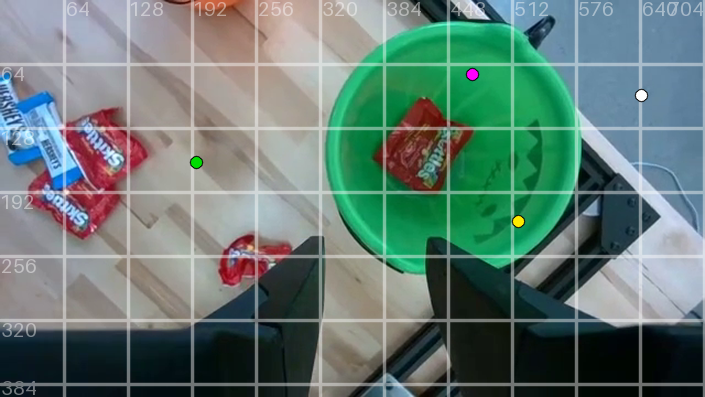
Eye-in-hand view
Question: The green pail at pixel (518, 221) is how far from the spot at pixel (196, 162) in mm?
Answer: I'd say 310 mm.

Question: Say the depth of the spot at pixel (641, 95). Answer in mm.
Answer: The depth is 1167 mm.

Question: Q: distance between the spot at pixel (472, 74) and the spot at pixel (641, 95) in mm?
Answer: Somewhere around 1266 mm.

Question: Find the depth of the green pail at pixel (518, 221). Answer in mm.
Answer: Depth: 259 mm.

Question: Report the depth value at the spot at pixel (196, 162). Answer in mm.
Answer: The depth is 374 mm.

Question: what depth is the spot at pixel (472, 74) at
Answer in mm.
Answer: Somewhere near 274 mm.

